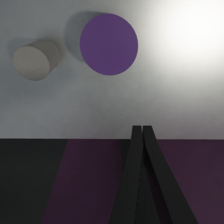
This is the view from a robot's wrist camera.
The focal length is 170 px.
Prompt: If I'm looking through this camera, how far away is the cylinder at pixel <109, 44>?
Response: 0.173 m

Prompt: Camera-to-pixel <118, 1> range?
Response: 0.192 m

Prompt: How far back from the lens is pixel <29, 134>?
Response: 0.284 m

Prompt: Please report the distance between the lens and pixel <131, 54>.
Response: 0.177 m

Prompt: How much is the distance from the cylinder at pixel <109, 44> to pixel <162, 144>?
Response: 0.726 m

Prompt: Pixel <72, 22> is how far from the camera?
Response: 0.203 m

